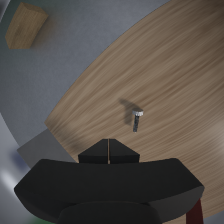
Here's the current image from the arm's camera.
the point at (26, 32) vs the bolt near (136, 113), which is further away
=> The point at (26, 32) is farther.
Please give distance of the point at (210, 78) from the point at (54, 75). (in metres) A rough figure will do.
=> roughly 1.64 metres
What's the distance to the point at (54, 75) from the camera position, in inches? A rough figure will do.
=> About 54 inches.
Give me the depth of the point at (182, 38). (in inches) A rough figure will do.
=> About 6 inches.
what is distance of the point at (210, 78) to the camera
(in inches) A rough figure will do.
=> It's 6 inches away.
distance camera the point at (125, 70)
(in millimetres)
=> Estimated at 218 millimetres.
